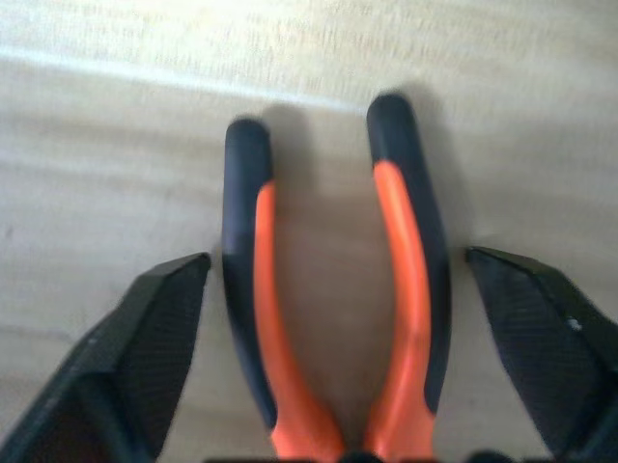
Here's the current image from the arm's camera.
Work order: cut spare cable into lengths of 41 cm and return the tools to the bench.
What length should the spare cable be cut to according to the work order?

The work order says to cut it into lengths of 41 cm.

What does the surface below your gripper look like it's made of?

It looks like light-coloured wood or a wood-effect laminate.

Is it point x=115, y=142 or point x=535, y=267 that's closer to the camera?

point x=535, y=267

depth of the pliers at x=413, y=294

around 3.8 in

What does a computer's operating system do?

It manages the computer's hardware and lets other programs run on it.

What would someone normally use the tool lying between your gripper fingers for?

Gripping, bending or cutting things

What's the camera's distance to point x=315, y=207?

around 4.3 in

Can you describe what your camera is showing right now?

A hand tool with two orange and black handles lies on a pale surface with a wood-like grain, its handles spread apart. Dark gripper fingers reach in from the left and right edges, and a thin light line crosses the surface near the top.

